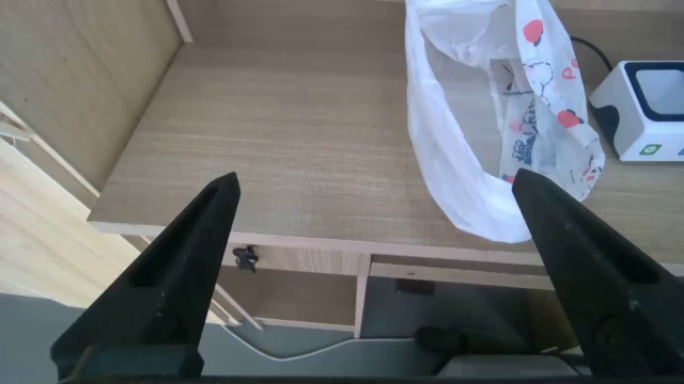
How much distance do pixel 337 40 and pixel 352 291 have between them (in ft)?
2.02

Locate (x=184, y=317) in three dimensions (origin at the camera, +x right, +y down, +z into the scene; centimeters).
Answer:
(-3.6, 2.7, 8.5)

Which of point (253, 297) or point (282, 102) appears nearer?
point (282, 102)

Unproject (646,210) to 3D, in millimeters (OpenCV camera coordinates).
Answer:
(338, 10, 388)

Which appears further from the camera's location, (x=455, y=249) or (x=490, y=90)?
(x=490, y=90)

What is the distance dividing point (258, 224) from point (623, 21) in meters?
0.67

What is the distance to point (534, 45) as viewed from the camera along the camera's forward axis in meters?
0.43

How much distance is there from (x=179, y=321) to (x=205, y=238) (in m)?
0.02

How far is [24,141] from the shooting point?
336mm

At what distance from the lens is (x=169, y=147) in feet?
1.44

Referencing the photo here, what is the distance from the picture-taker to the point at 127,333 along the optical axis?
0.223 feet

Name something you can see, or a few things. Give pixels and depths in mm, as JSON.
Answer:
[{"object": "shopping bag", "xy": [454, 171], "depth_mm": 320}]

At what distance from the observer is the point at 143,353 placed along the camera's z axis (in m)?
0.06

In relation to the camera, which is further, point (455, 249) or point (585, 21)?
point (585, 21)

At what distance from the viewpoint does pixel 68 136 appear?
0.38 m

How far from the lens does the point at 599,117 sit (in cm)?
44.8

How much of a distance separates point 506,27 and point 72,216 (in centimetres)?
59.3

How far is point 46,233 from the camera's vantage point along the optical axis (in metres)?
0.51
